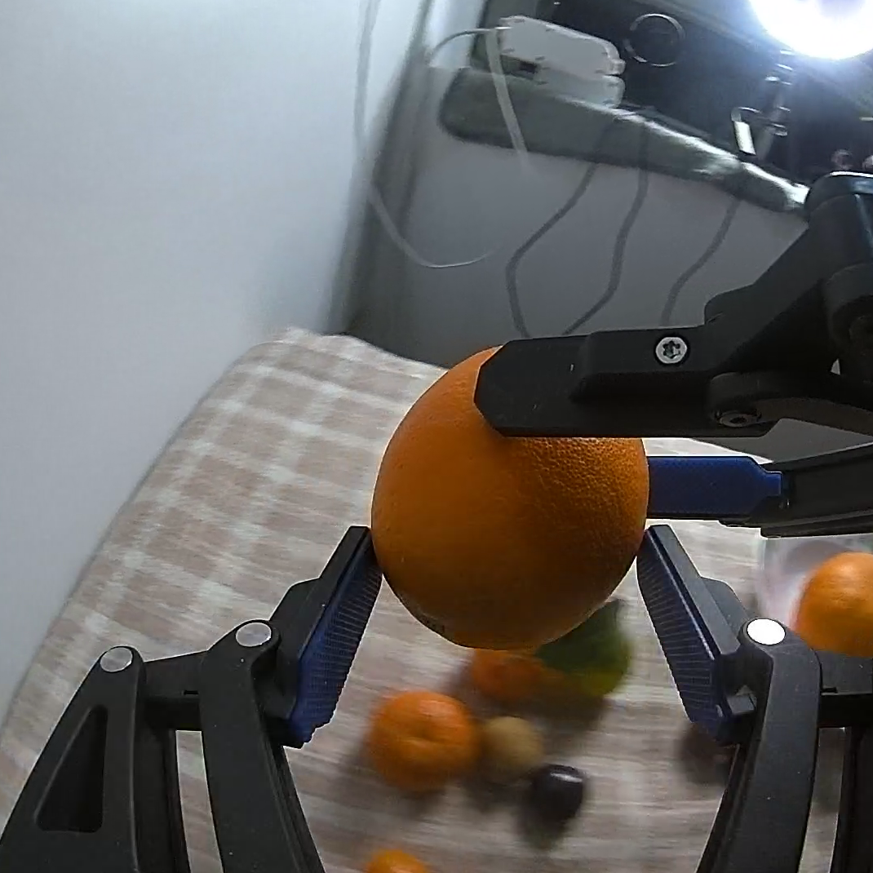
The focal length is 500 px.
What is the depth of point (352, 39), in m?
0.312
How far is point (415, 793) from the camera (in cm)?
14.2
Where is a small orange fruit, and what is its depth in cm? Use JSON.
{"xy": [422, 743], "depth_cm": 13.8}
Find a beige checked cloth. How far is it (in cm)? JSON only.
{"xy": [241, 511], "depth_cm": 21.8}
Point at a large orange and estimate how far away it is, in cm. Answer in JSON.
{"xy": [503, 540], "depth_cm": 9.5}
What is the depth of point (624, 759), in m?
0.172
